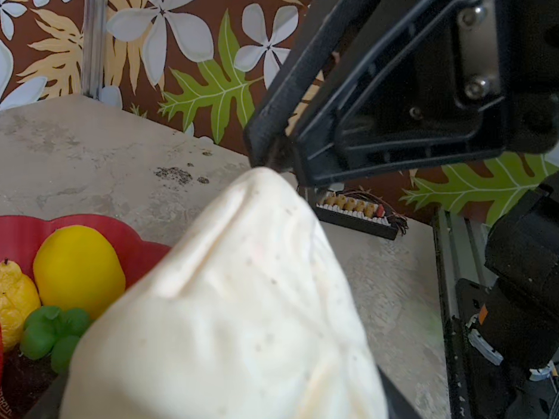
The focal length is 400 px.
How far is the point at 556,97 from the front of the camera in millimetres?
138

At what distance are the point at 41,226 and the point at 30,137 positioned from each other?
306 mm

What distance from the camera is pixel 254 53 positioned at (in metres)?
0.708

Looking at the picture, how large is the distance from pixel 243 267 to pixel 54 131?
2.109 ft

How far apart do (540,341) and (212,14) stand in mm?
639

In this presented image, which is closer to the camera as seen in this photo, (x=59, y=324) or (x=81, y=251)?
(x=59, y=324)

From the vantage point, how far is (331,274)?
88mm

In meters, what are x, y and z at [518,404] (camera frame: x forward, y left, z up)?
(0.386, -0.192, -0.147)

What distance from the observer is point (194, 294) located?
0.228 feet

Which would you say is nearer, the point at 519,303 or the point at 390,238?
the point at 519,303

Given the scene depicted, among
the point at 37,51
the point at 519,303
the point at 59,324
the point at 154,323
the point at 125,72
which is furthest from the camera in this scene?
the point at 125,72

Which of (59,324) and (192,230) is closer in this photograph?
(192,230)

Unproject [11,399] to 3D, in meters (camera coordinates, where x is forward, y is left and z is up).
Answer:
(0.233, 0.161, -0.106)

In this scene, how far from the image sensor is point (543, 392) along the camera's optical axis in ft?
1.328

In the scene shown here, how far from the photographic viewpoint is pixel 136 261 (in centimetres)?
34.6

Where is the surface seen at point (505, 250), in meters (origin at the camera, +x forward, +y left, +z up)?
(0.388, -0.191, -0.029)

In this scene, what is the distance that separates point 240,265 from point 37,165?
534 millimetres

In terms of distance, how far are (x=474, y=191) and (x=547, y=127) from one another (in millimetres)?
608

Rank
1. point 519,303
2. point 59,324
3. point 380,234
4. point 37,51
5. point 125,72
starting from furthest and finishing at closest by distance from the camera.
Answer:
point 125,72, point 37,51, point 380,234, point 519,303, point 59,324

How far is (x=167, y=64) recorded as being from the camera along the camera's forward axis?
772mm

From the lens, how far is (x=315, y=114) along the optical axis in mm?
108

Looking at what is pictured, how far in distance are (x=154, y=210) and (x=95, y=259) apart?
19.4 centimetres

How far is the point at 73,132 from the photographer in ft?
2.008
